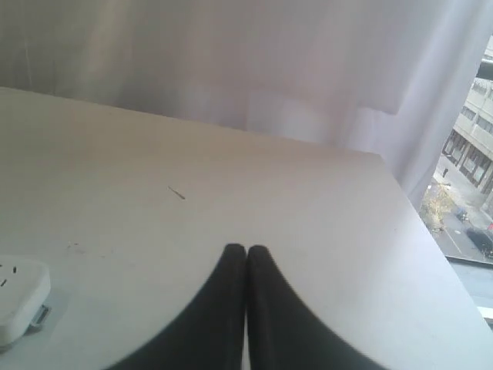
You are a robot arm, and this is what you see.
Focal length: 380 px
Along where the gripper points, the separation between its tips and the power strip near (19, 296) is 12.6 cm.
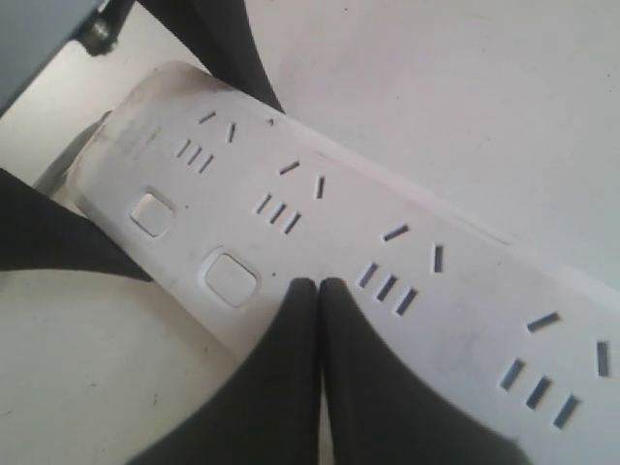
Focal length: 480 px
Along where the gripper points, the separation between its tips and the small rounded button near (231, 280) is 1.4 cm.
